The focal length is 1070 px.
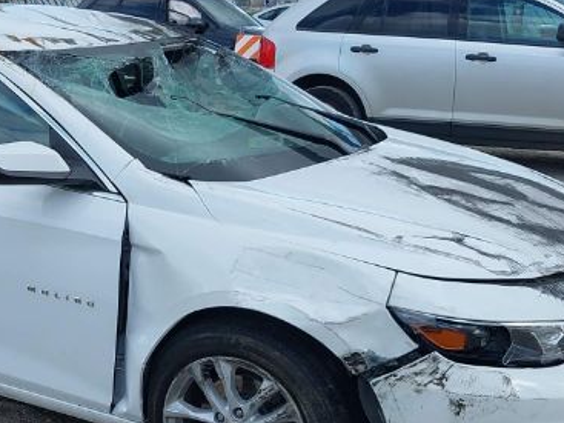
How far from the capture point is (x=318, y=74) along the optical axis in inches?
417

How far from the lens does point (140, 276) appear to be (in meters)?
3.59

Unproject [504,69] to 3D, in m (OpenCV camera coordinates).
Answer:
(1.98, -1.25, 10.05)

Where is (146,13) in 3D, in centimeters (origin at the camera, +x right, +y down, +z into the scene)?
(-172, -250, 1380)

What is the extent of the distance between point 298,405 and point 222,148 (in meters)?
1.09

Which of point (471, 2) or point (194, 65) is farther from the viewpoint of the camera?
point (471, 2)

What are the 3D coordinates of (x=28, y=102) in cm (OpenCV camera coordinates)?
(-92, -40, 389)

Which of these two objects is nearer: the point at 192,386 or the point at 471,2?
the point at 192,386

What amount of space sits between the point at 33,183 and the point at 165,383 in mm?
822

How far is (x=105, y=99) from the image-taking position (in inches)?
159

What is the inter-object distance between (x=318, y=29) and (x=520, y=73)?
1.98 m

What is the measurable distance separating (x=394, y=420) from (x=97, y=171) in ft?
4.33

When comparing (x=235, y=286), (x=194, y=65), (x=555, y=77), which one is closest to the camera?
(x=235, y=286)

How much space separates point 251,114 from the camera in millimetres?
4500

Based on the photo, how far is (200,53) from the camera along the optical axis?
483 cm

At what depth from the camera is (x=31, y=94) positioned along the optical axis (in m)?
3.90

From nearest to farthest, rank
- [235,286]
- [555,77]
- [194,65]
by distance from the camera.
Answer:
1. [235,286]
2. [194,65]
3. [555,77]

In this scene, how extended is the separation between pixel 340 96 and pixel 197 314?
7251 millimetres

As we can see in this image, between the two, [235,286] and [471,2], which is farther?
[471,2]

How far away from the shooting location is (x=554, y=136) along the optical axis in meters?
10.1

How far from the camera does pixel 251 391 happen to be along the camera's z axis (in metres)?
3.56

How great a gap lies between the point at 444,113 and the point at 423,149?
5.71m

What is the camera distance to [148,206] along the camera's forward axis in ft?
11.8
